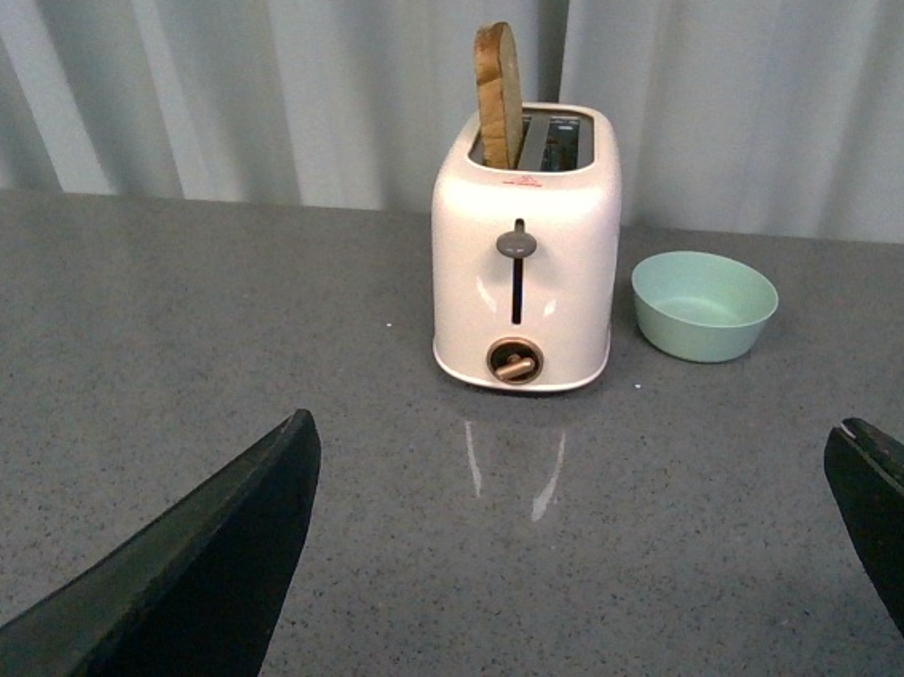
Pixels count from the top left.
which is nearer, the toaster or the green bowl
toaster
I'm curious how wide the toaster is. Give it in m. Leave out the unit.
0.121
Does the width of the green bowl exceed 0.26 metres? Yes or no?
no
